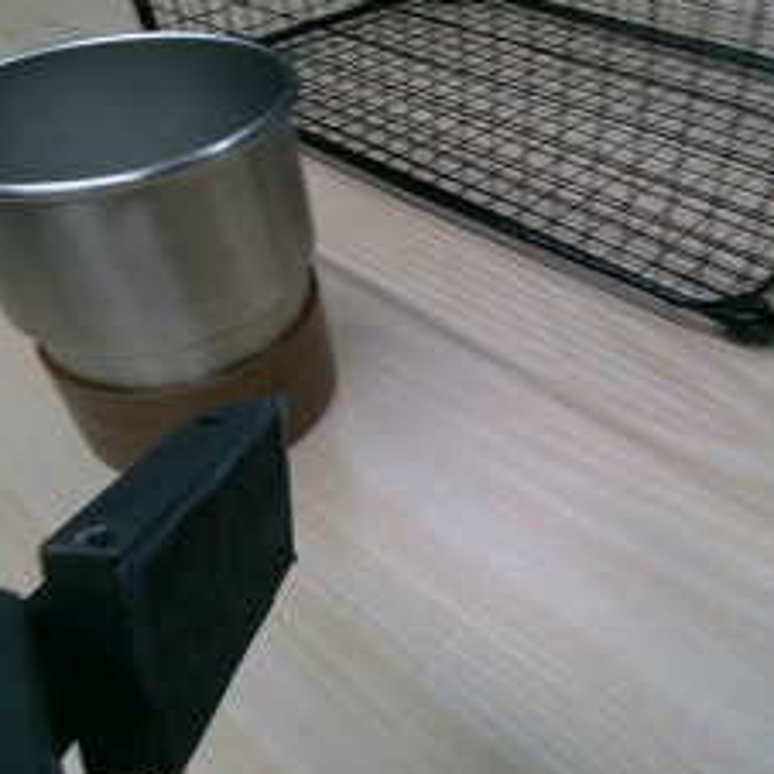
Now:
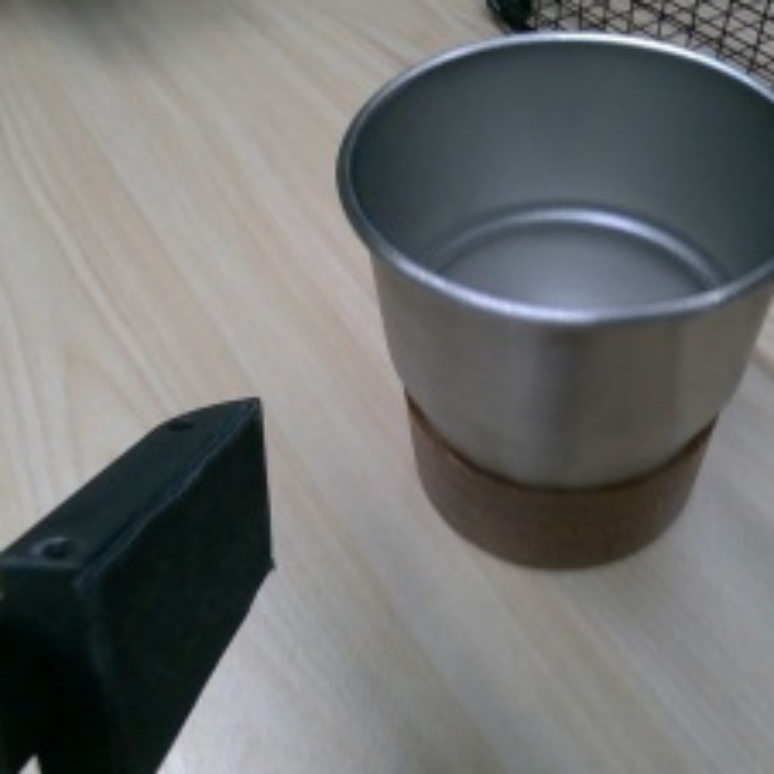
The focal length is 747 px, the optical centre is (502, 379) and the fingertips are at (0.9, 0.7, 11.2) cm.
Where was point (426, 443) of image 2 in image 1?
[65, 386]
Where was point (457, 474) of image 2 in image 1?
[99, 404]
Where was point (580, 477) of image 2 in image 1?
[198, 366]
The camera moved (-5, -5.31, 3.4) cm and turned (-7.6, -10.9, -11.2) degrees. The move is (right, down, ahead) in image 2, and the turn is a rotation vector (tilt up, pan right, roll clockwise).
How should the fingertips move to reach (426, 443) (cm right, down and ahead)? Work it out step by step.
In image 1: (65, 386)
Lens distortion: small
Without the rotation = (65, 386) rotated by (7.6, 10.9, 11.2) degrees = (249, 224)
Disparity in y = 224 - 443 = -219 px
Pixels from centre = 224 - 379 = -155 px
Depth = (focal length * move down - pixels from centre * move ahead) / disparity = (747 * (-5.31) - (-155) * 3.4) / (-219) = (-3966.57 - (-527)) / (-219) = -3439.57 / (-219) = 15.7 cm
Right of the camera = (x - centre x) * depth / focal length = (426 - 502) * 15.7 / 747 = -1.6 cm
Down from the camera = (y - centre y) * depth / focal length = (443 - 379) * 15.7 / 747 = 1.3 cm
Offset = (right, down, depth) - fingertips = (-1.6, 1.3, 15.7) - (0.9, 0.7, 11.2) = (-2.5, 0.6, 4.5) cm
Would closing now pinch that exact spot? no
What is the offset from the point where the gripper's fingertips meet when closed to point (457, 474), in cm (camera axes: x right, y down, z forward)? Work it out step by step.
In image 1: (99, 404)
Lens distortion: small
Without the rotation = (99, 404) rotated by (7.6, 10.9, 11.2) degrees = (275, 246)
Disparity in y = 246 - 474 = -228 px
Pixels from centre = 246 - 379 = -133 px
Depth = (focal length * move down - pixels from centre * move ahead) / disparity = (747 * (-5.31) - (-133) * 3.4) / (-228) = (-3966.57 - (-452.2)) / (-228) = -3514.37 / (-228) = 15.4 cm
Right of the camera = (x - centre x) * depth / focal length = (457 - 502) * 15.4 / 747 = -0.9 cm
Down from the camera = (y - centre y) * depth / focal length = (474 - 379) * 15.4 / 747 = 2.0 cm
Offset = (right, down, depth) - fingertips = (-0.9, 2.0, 15.4) - (0.9, 0.7, 11.2) = (-1.8, 1.3, 4.2) cm
Would closing now pinch that exact spot? no
